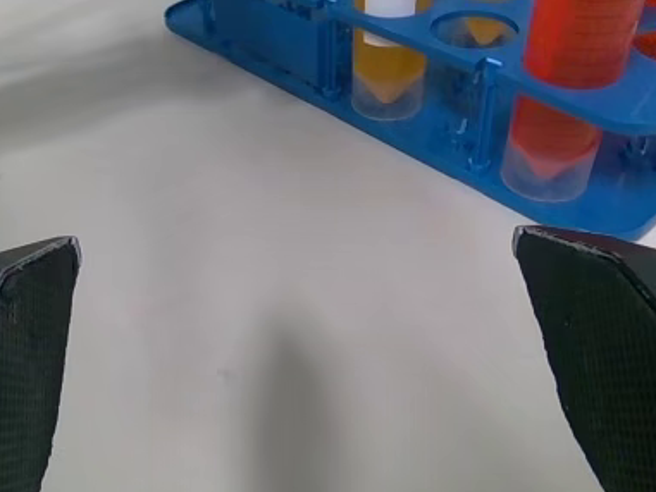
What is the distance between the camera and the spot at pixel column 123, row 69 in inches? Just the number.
12.1
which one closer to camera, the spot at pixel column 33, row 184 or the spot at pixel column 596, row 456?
spot at pixel column 596, row 456
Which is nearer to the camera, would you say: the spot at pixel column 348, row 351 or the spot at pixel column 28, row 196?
spot at pixel column 348, row 351
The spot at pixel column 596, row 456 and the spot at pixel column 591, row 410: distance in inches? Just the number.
0.2
